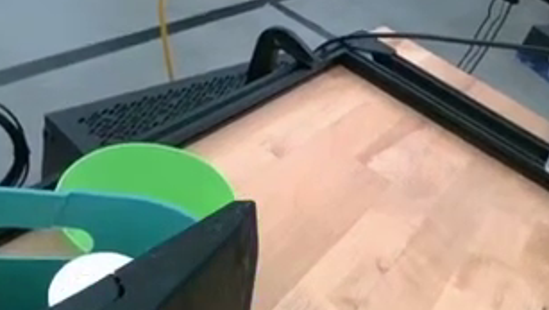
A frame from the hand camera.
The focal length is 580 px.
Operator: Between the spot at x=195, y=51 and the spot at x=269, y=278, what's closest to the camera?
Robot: The spot at x=269, y=278
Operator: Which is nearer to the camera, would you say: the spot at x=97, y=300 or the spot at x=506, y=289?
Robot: The spot at x=97, y=300
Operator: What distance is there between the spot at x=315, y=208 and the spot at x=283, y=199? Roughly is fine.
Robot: 3 centimeters
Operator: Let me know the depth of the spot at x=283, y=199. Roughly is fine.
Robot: 51 centimeters
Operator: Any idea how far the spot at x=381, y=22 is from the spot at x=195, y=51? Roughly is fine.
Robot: 121 centimeters
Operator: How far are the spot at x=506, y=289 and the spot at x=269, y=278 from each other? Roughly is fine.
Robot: 22 centimeters
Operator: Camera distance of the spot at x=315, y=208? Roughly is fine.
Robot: 51 centimeters
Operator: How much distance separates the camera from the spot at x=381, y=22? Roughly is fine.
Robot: 309 centimeters
